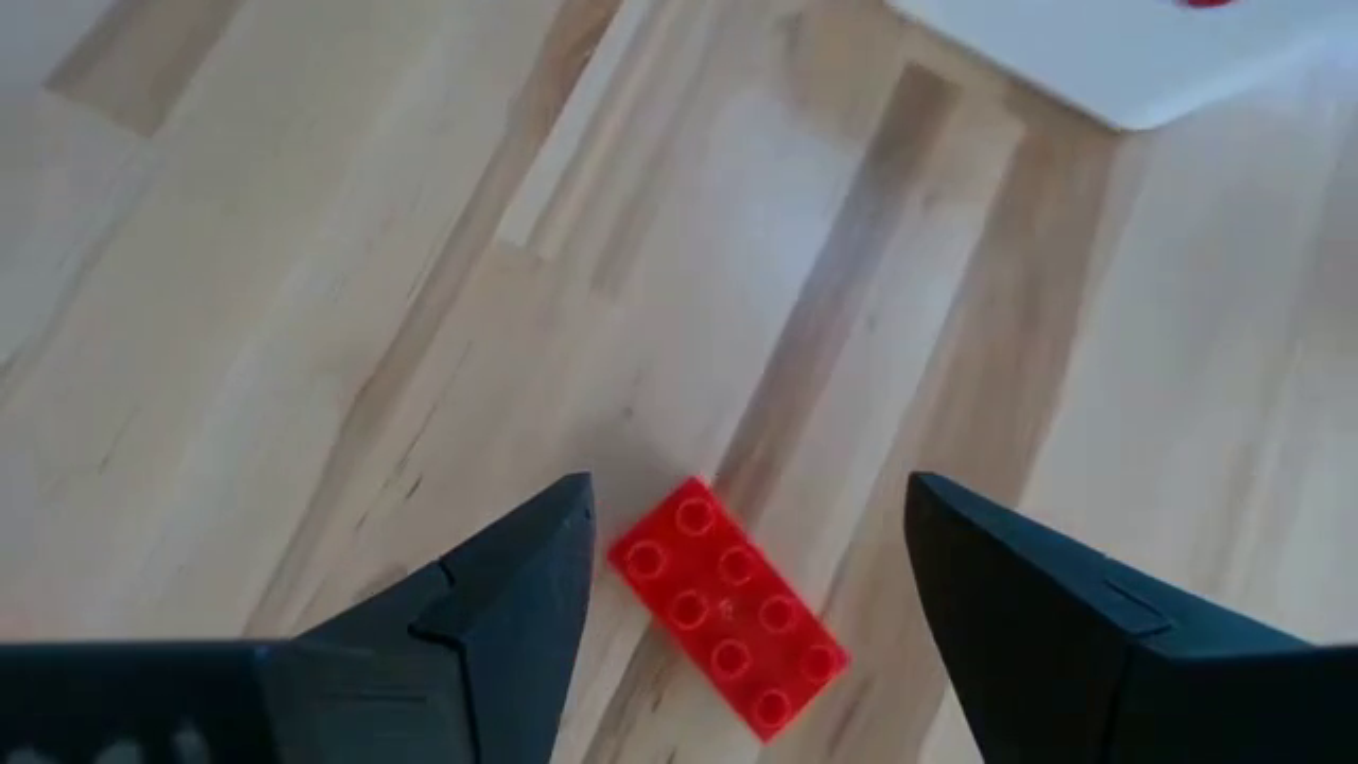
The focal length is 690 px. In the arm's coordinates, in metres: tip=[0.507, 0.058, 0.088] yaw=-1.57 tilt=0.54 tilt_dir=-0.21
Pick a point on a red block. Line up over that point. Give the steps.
Red block: at (726, 605)
Spot straight below the gripper: (699, 501)
Error right in the image: about 0.008 m
Error up in the image: about -0.026 m
Image right, in the arm's axes = (cos(yaw), sin(yaw)) = (cos(-1.57), sin(-1.57)) = (0.001, -1.000)
Image up, in the arm's axes = (-sin(yaw), cos(yaw)) = (1.000, 0.001)
Move = error right * image right + error up * image up = 0.008 * (0.001, -1.000) + (-0.026) * (1.000, 0.001) = (-0.026, -0.008) m
Goal = tip + move = (0.507, 0.058) + (-0.026, -0.008) = (0.481, 0.050) m
Distance to move = sqrt((-0.026)^2 + (-0.008)^2) = 0.027 m
Lined up before the move (within 0.02 m)? 0.027 >= 0.02, so no
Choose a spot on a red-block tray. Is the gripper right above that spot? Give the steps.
Red-block tray: at (1104, 54)
Spot straight below the gripper: (699, 501)
Error right in the image: about 0.117 m
Error up in the image: about 0.127 m
Image right, in the arm's axes = (cos(yaw), sin(yaw)) = (cos(-1.57), sin(-1.57)) = (0.001, -1.000)
Image up, in the arm's axes = (-sin(yaw), cos(yaw)) = (1.000, 0.001)
Move = error right * image right + error up * image up = 0.117 * (0.001, -1.000) + 0.127 * (1.000, 0.001) = (0.127, -0.117) m
Goal = tip + move = (0.507, 0.058) + (0.127, -0.117) = (0.634, -0.059) m
Distance to move = sqrt(0.127^2 + (-0.117)^2) = 0.173 m
Lined up (within 0.02 m)? 0.173 >= 0.02, so no
